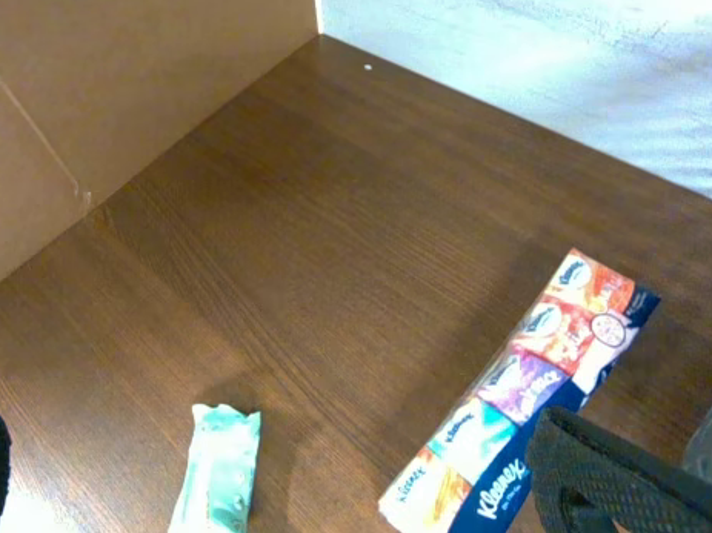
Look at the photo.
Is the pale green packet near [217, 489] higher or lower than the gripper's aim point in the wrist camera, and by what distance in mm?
To line the gripper up with the pale green packet near [217, 489] in its own frame, it must move 253 mm down.
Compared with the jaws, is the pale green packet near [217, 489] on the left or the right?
Aligning the TCP with the pale green packet near [217, 489] requires a shift to the left.
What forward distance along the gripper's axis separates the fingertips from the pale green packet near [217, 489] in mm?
In the pointing direction, the distance still to close between the jaws and the pale green packet near [217, 489] is 194 mm.
